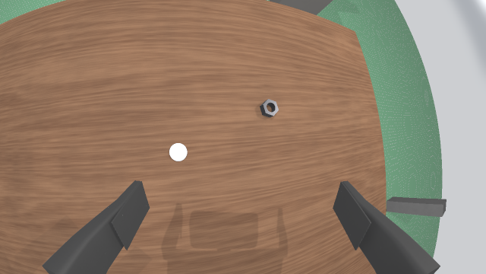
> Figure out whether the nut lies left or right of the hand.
right
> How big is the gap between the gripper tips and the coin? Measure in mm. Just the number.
124
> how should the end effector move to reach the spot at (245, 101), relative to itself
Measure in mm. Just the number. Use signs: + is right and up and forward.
[5, 22, 157]
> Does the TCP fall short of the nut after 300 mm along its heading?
No
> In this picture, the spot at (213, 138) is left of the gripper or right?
left
